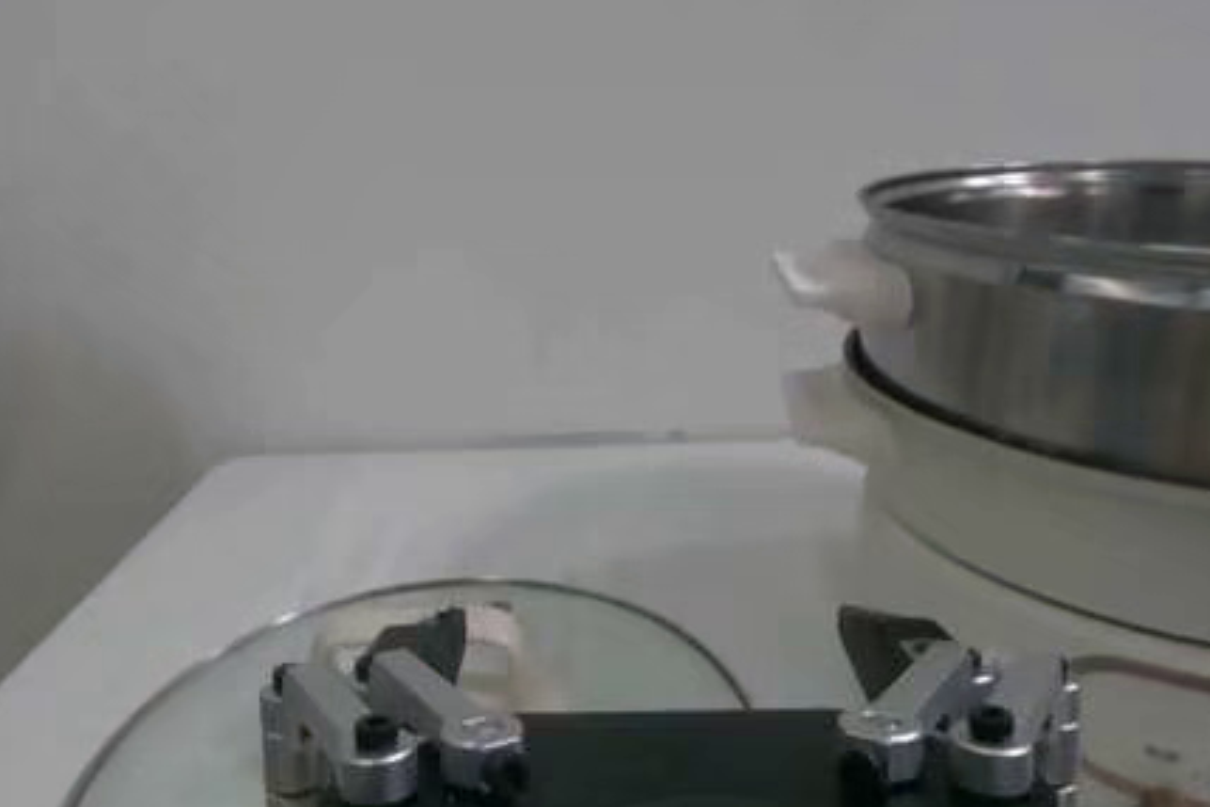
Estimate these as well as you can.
**Question:** Does the handle @ x=833, y=277 have a width larger than 0.08 metres?
**Answer:** No

**Question:** Quick one: depth of the handle @ x=833, y=277? No need to be exact.
**Answer:** About 0.36 metres

